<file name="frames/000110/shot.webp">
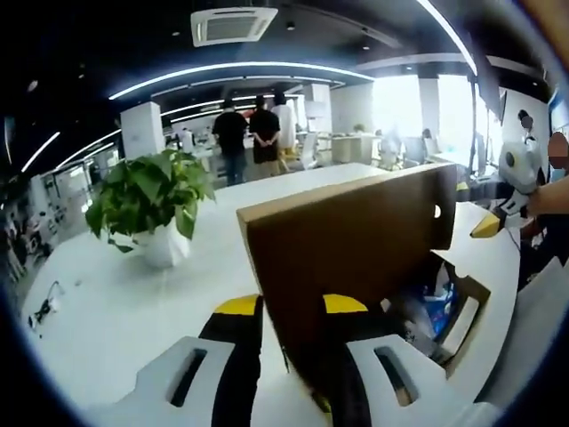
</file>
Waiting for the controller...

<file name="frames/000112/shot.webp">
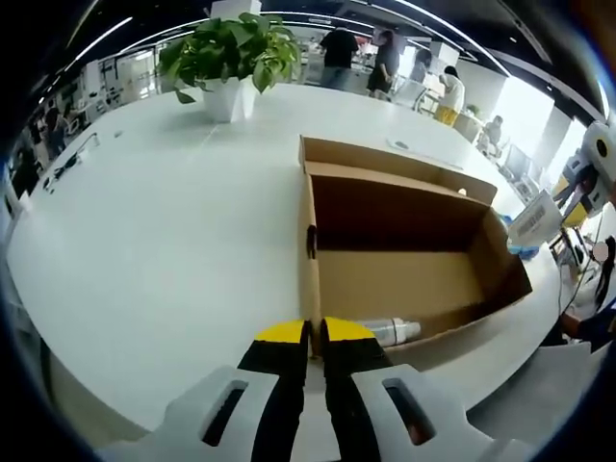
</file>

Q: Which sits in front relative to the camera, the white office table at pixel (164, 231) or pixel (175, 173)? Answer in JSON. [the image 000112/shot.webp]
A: {"result": "white office table at pixel (164, 231)"}
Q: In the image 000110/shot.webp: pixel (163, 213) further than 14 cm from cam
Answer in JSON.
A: {"result": true}
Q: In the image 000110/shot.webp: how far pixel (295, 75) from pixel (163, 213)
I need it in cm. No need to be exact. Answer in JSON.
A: {"result_cm": 586}
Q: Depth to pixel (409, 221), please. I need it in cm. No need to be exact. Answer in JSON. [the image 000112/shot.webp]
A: {"result_cm": 24}
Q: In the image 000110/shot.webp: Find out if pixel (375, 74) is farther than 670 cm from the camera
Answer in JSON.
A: {"result": false}
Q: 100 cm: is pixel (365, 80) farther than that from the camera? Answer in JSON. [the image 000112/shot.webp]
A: {"result": true}
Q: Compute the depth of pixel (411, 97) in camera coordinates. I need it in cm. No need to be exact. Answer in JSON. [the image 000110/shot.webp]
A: {"result_cm": 357}
